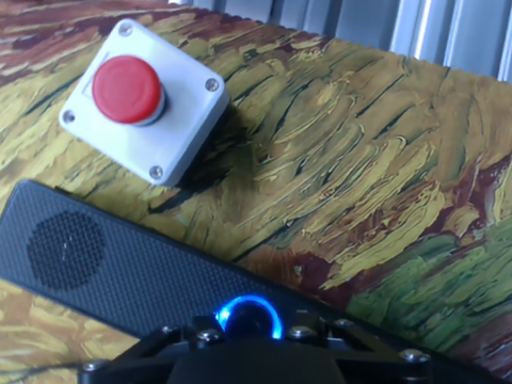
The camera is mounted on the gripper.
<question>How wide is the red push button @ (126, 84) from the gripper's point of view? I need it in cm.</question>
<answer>3.4 cm</answer>
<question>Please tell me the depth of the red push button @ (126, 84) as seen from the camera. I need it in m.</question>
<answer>0.239 m</answer>
